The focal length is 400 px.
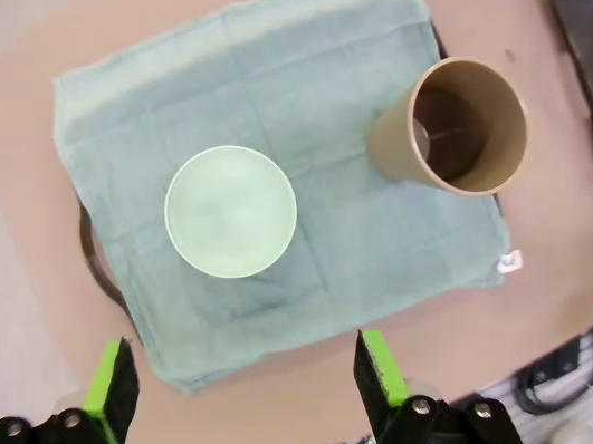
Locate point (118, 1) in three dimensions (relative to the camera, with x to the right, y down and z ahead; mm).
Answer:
(-193, -247, 373)

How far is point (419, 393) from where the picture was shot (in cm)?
10.6

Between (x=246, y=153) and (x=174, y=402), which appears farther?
(x=174, y=402)

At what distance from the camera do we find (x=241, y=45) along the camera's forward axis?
0.361m

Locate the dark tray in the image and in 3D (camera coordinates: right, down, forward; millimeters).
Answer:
(89, 258), at (-208, 36, 371)

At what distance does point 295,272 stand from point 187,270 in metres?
0.110

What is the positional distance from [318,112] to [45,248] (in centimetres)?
33.8

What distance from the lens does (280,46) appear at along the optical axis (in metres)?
0.367

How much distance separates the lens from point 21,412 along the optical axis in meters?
0.436

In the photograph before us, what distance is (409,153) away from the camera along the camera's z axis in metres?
0.247

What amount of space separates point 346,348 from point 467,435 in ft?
1.111

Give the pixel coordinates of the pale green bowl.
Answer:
(231,211)

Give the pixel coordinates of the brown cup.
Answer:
[451,125]

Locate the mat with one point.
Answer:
(293, 80)

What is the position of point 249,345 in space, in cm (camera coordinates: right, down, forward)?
(-4.6, 12.4, 39.3)

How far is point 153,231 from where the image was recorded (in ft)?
1.301

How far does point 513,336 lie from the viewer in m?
0.424

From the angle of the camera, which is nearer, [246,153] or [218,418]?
[246,153]

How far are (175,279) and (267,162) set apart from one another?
15.2 centimetres

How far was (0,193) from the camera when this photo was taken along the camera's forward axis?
0.393 m
